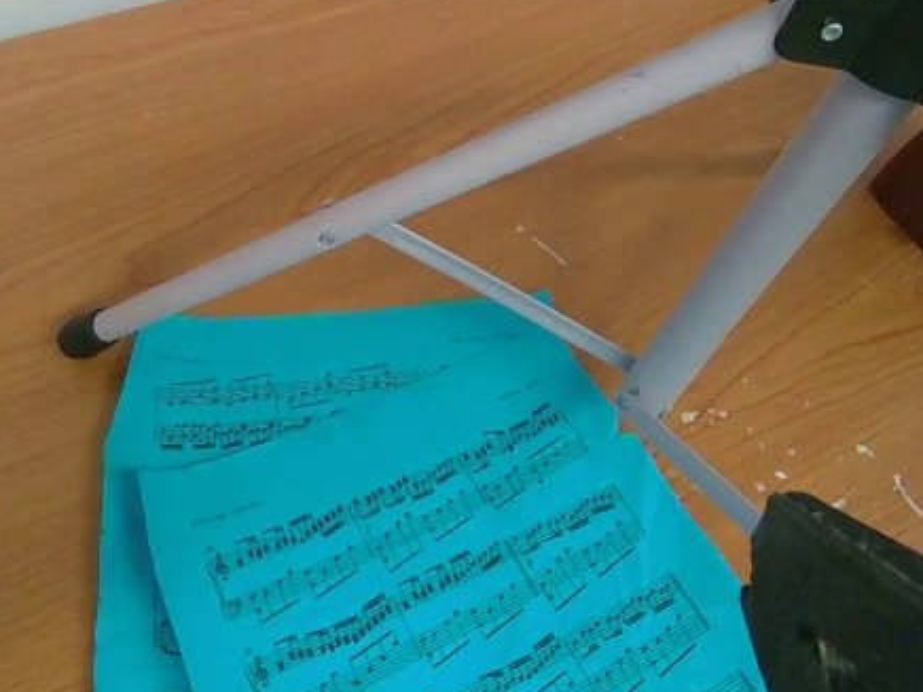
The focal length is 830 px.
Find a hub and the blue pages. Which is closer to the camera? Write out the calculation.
Hub: pixel (913, 1), depth: about 16.9 cm
Blue pages: pixel (415, 559), depth: about 32.4 cm
Depths: 16.9 < 32.4
Answer: hub
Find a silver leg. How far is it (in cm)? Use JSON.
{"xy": [479, 168], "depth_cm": 23.7}
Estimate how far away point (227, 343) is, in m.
0.379
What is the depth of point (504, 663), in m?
0.302
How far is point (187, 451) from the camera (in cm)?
34.3
